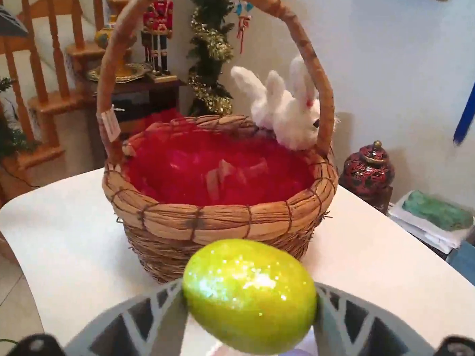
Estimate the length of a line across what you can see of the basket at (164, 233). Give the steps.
True size ≈ 22.7 cm
Opposite edges: (99, 131), (333, 112)
Size in pixels = sqrt((333 - 99)^2 + (131 - 112)^2) = 235 px
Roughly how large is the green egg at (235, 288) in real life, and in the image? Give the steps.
True size ≈ 4.4 cm
Opposite edges: (187, 264), (311, 326)
Size in pixels = sqrt((311 - 187)^2 + (326 - 264)^2) = 139 px
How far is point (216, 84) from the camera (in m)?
1.38
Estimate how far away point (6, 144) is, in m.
0.94
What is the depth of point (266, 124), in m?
0.39
